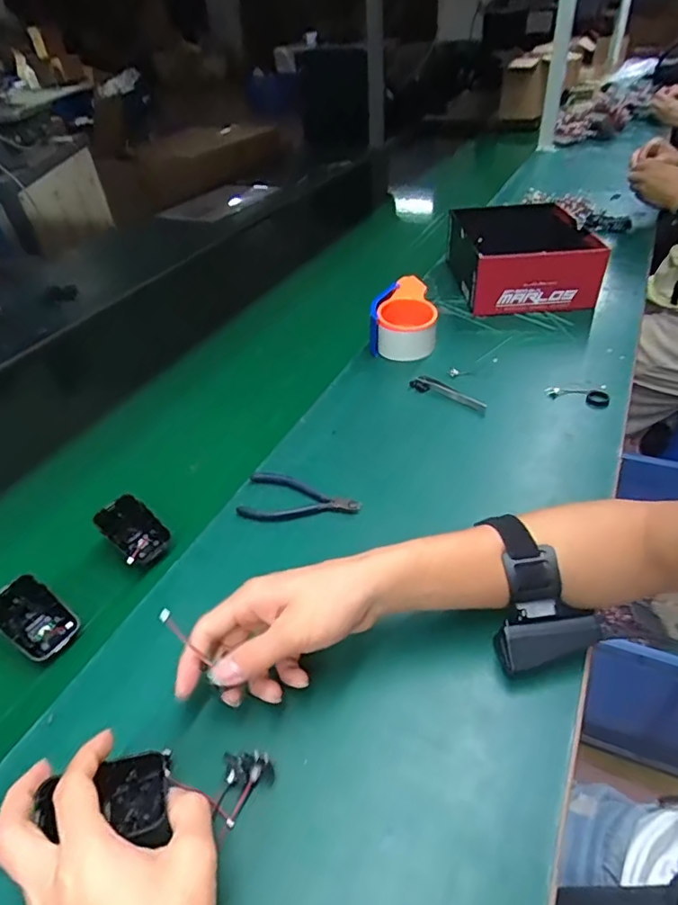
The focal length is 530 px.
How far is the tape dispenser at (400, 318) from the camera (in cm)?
76.7
